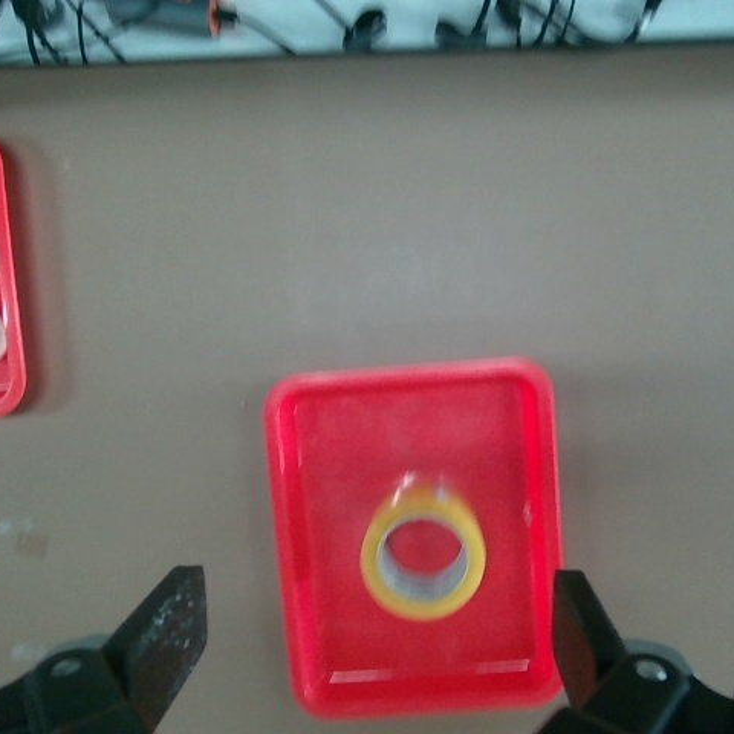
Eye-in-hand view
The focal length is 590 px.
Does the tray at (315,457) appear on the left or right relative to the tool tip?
I'm going with left.

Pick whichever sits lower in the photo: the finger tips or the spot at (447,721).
The spot at (447,721) is lower in the photo.

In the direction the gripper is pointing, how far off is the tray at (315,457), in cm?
About 41.0 centimetres, forward only.

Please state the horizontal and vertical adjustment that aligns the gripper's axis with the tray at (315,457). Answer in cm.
Move the gripper 9.2 centimetres to the left and 7.5 centimetres down.

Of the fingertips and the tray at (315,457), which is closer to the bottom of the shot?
The fingertips are closer to the bottom edge than the tray at (315,457).

